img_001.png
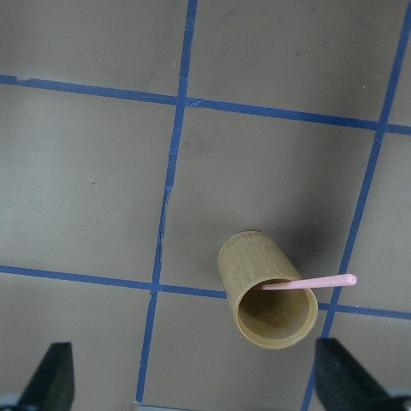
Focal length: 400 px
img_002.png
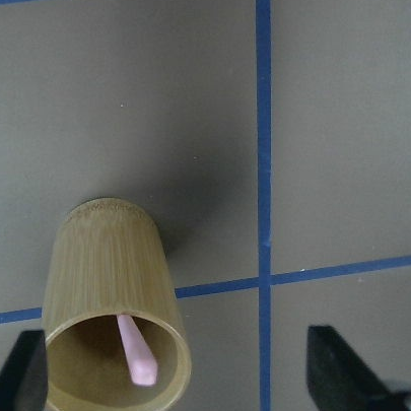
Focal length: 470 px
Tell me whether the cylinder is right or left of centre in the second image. Left.
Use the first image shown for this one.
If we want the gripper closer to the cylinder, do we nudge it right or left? Right.
